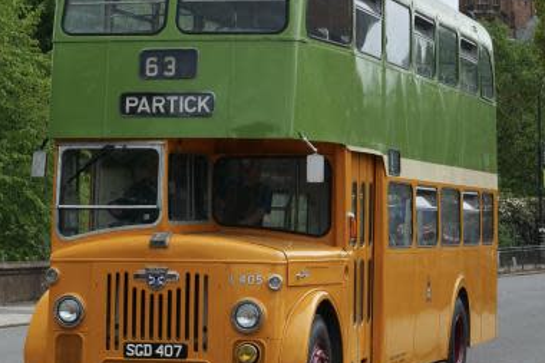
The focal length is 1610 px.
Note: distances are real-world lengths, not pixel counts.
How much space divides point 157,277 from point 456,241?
6.53 metres

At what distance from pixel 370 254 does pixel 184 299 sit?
272 centimetres

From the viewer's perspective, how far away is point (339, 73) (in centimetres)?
1370

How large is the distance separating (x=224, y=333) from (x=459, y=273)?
651 cm

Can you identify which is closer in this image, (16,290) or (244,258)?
(244,258)

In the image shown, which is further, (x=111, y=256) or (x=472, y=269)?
(x=472, y=269)

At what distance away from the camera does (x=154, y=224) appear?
1279 cm

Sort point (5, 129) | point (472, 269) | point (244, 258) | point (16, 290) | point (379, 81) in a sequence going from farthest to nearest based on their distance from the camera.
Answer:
point (5, 129)
point (16, 290)
point (472, 269)
point (379, 81)
point (244, 258)

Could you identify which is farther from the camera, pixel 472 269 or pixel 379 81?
pixel 472 269

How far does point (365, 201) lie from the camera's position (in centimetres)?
1440

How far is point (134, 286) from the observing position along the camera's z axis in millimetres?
12507

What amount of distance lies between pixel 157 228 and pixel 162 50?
1438 millimetres

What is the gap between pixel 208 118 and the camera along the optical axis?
42.0 feet

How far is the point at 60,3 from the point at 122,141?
1381 millimetres

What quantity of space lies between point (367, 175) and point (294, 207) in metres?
1.28

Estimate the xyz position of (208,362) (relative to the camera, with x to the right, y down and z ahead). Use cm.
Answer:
(-49, 138, 1231)

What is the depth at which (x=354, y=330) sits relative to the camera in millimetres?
13959

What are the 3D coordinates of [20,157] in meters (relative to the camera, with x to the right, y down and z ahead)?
(-7.14, -0.69, 45.85)

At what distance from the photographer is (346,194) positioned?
44.6 feet

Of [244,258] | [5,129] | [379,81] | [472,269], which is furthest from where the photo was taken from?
[5,129]

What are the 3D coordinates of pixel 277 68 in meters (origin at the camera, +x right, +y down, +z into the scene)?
(0.04, -0.91, 12.84)

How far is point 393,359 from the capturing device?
595 inches

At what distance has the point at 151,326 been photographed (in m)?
12.5
